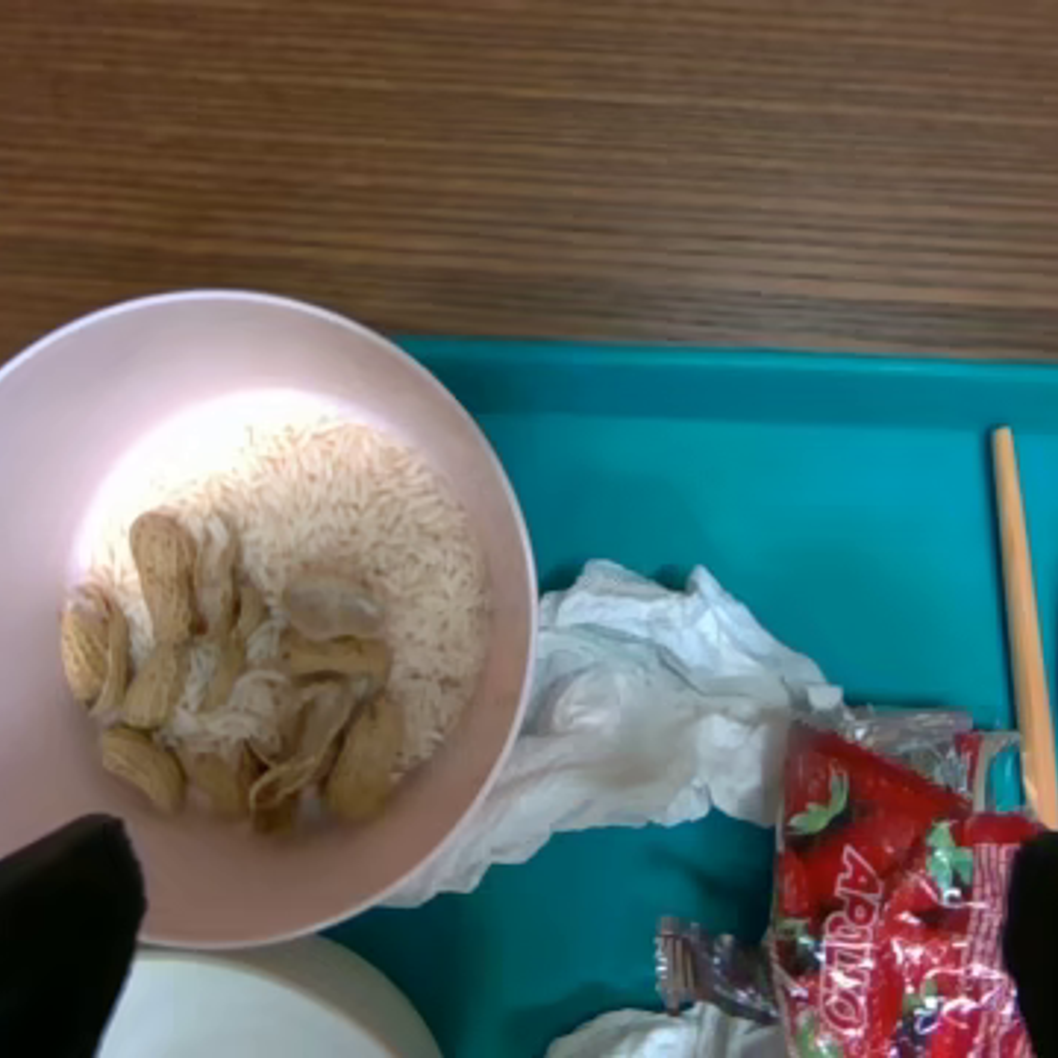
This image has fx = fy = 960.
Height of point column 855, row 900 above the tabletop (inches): 2
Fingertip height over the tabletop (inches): 5
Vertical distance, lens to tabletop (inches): 9
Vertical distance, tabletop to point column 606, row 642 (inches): 1
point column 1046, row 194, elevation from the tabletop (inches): 0
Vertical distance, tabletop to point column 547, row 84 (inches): 0
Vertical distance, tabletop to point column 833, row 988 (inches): 2
